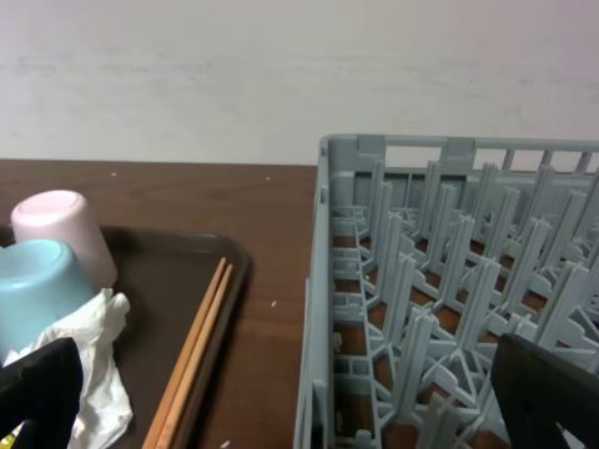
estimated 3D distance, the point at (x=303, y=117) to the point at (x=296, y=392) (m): 0.40
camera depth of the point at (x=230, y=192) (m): 0.53
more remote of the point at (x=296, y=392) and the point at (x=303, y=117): point at (x=303, y=117)
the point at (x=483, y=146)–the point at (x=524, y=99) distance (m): 0.20
